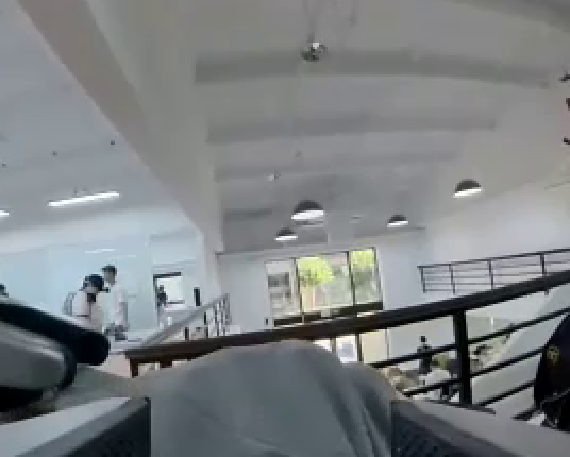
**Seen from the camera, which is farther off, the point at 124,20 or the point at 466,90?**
point at 466,90

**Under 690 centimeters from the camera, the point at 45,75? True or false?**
True

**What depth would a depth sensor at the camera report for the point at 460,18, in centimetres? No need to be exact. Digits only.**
313

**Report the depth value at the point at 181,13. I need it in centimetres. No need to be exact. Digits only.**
269

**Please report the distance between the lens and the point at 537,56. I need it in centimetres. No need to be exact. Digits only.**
384

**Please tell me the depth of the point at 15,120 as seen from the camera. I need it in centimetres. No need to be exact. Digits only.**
353

